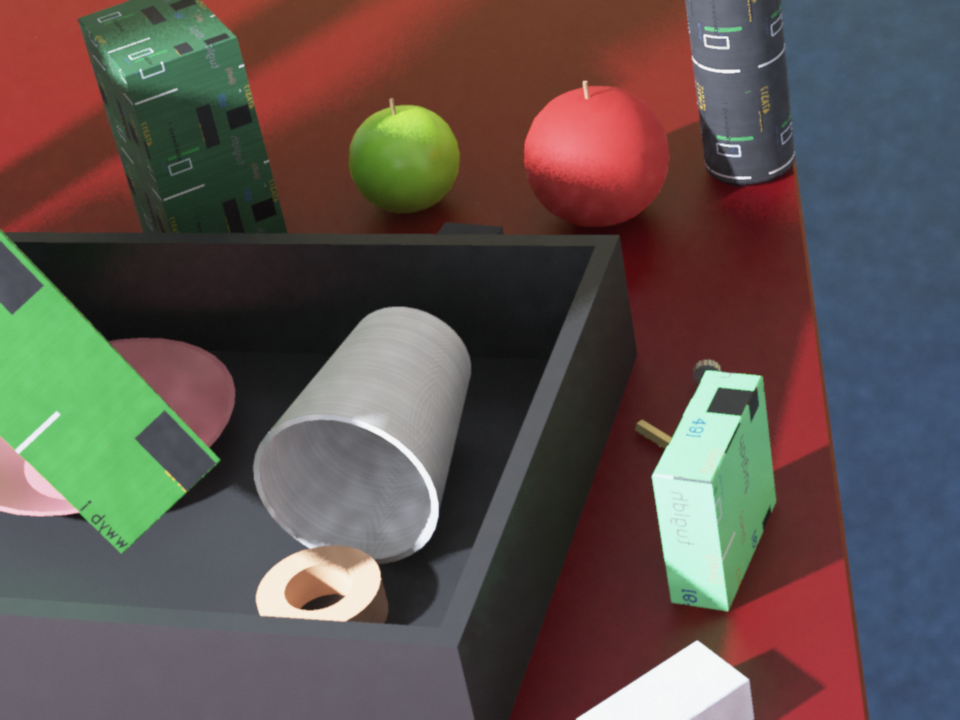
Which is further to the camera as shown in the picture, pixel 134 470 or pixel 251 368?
pixel 251 368

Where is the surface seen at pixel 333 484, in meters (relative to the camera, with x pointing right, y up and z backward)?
(-0.072, -0.061, -0.996)

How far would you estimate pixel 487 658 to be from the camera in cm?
84.3

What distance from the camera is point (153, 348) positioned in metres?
1.12

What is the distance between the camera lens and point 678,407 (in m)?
1.03

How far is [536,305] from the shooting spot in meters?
1.06

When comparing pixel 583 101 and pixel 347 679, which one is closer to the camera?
pixel 347 679

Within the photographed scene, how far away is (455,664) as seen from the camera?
81.2cm

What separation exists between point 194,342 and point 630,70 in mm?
372

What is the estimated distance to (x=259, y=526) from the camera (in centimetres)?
100.7

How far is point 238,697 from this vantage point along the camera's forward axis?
860 mm

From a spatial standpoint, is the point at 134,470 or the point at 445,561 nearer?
the point at 134,470

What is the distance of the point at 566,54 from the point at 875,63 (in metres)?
1.74

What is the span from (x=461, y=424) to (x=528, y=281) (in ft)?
0.27

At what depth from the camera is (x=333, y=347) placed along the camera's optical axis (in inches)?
43.99

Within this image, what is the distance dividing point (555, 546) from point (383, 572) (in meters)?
0.09

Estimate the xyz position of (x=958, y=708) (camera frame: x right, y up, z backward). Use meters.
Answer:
(0.457, -0.333, -1.948)

